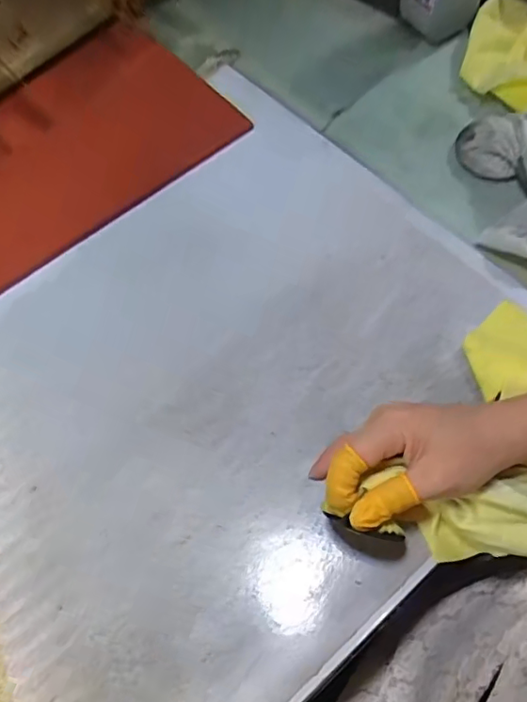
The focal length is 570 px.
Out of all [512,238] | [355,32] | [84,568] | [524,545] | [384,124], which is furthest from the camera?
[355,32]

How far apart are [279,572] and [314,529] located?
0.04 m

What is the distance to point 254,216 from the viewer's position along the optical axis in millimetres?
460

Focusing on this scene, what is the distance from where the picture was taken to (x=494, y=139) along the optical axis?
472 millimetres

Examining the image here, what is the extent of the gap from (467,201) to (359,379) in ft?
0.62

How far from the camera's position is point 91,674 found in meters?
0.32

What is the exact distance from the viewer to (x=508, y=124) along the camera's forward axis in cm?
46.3

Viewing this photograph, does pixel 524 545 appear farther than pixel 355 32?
No

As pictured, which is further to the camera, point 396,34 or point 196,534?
point 396,34

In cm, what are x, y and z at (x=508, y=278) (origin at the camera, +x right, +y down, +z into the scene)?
(18.5, -5.0, 42.9)

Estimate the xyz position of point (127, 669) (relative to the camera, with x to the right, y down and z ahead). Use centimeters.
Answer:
(-8.2, 19.3, 31.8)

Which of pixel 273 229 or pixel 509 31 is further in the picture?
pixel 509 31

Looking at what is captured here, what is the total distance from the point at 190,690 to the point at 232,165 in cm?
38.1

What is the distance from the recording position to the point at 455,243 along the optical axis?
451 mm

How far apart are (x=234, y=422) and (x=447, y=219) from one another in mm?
240

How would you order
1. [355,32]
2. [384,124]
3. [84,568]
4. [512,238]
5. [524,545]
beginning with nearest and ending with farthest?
[524,545], [84,568], [512,238], [384,124], [355,32]

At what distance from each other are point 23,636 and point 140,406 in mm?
164

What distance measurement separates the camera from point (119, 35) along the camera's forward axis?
0.57m

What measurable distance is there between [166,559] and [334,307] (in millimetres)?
215

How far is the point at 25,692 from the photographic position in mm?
321

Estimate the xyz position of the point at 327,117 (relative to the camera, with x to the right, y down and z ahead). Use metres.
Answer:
(0.060, -0.202, 0.553)

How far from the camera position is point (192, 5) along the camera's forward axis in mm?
620

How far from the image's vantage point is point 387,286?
43.5 centimetres
